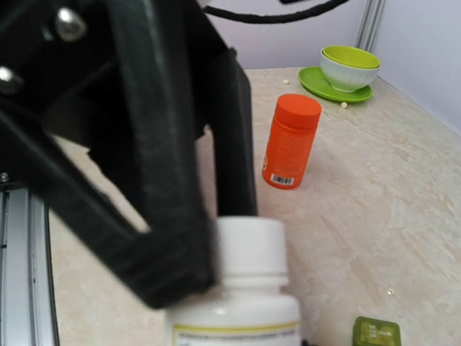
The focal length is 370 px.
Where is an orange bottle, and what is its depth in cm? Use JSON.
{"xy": [290, 140], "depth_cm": 40.6}
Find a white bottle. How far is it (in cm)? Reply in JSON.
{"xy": [238, 303], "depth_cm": 7.3}
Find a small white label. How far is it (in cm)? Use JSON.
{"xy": [282, 179], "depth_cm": 44.3}
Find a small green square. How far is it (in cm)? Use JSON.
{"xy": [376, 334], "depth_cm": 28.0}
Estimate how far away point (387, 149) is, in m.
0.557
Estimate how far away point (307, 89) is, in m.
0.698
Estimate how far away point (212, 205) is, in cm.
41.7
